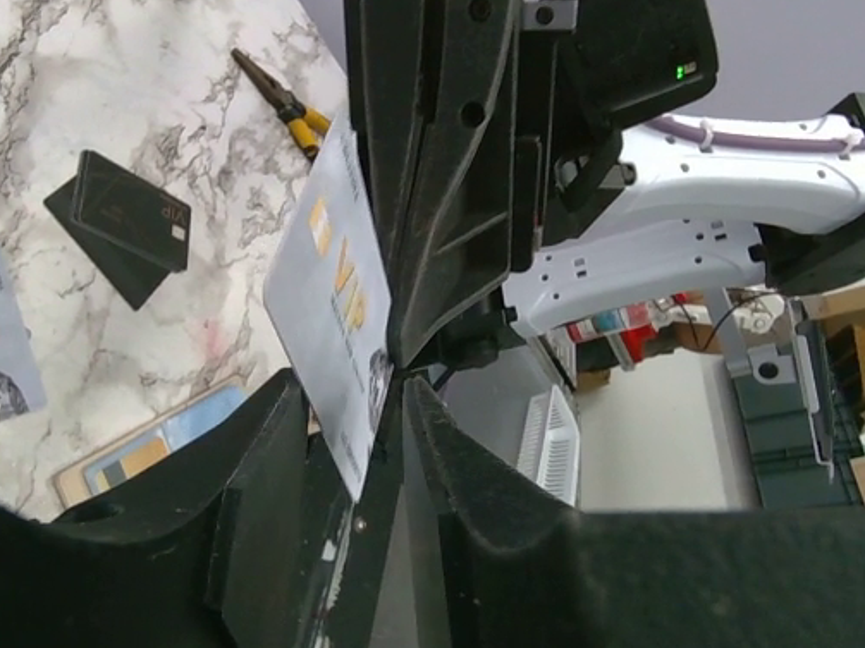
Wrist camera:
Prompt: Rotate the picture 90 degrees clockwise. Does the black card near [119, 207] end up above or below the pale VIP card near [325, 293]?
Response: above

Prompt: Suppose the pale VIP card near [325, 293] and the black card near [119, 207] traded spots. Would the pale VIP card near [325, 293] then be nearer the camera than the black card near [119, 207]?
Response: no

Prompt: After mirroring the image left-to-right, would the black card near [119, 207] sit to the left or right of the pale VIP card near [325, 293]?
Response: right

